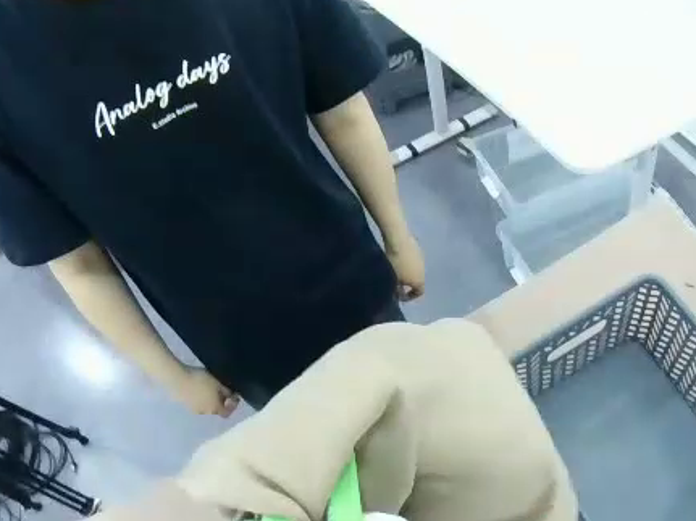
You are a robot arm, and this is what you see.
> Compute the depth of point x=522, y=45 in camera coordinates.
~108.8 cm
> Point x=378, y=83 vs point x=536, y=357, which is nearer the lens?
point x=536, y=357
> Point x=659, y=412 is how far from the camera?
~60.8 cm
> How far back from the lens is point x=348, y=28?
~63.0 cm
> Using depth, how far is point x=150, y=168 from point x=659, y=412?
~62.5 cm
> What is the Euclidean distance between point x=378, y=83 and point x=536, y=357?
~190.3 cm
